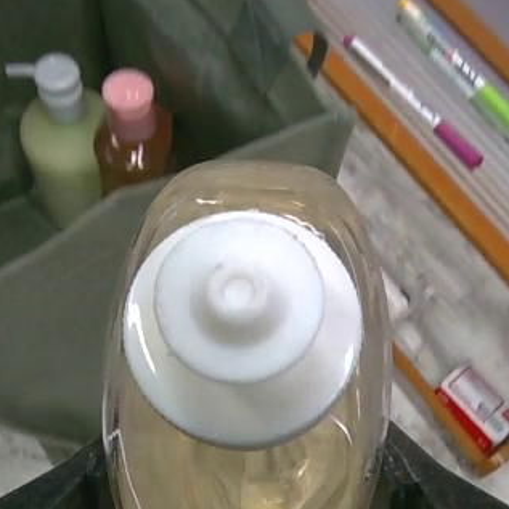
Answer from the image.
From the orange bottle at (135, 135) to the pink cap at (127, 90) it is 2.7 cm.
